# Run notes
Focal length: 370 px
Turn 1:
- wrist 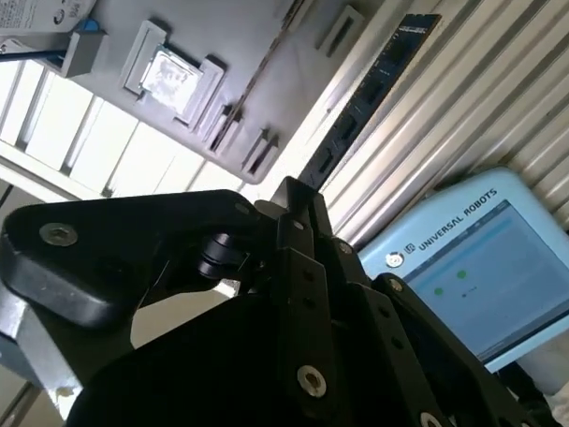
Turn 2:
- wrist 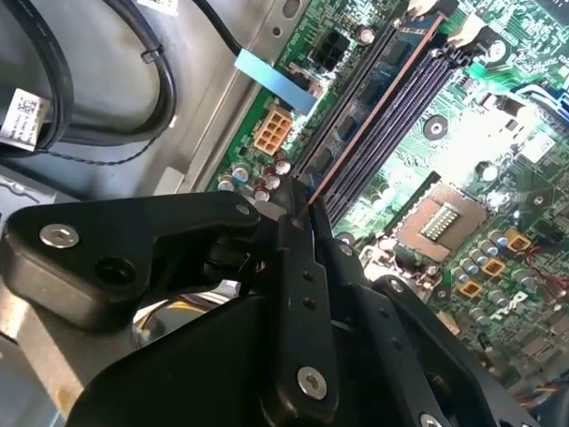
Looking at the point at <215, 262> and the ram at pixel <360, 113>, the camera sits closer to the point at <215, 262>.
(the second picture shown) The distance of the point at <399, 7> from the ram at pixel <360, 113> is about 1.7 inches.
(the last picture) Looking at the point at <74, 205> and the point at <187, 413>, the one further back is the point at <74, 205>.
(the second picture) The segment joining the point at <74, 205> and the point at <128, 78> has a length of 4.7 inches.
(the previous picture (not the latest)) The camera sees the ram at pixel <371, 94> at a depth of 5.7 inches.
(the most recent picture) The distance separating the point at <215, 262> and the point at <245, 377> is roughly 1.7 inches.
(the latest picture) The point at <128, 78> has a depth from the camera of 6.9 inches.
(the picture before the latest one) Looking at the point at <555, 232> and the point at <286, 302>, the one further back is the point at <555, 232>.
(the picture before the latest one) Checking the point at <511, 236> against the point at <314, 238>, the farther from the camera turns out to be the point at <511, 236>.
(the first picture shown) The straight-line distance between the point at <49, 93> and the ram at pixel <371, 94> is 10.9 inches.
